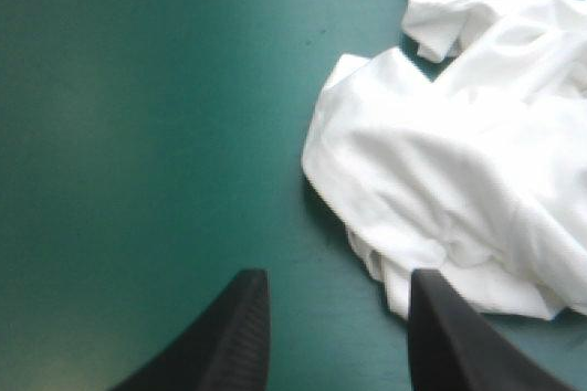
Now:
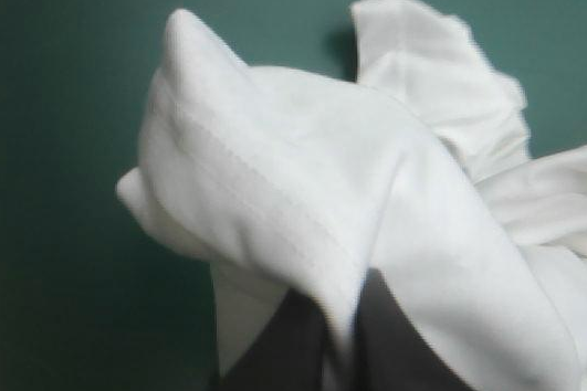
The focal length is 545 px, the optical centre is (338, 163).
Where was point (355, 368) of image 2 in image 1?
on the gripper
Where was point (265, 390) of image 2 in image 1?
on the gripper
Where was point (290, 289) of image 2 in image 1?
on the gripper
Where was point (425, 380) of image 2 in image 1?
on the gripper
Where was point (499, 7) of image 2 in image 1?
out of view
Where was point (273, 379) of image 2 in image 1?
on the gripper
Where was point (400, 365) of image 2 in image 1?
on the gripper
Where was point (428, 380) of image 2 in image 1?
on the gripper
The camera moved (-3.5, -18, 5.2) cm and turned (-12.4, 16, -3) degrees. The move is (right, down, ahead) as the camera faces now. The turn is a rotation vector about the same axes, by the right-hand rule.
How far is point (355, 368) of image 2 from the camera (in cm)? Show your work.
Match in image 1: it moves with the camera, so can't triangulate
Estimated depth ≈ 9.7 cm
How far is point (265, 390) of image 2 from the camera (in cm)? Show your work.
Match in image 1: it moves with the camera, so can't triangulate
Estimated depth ≈ 7.2 cm
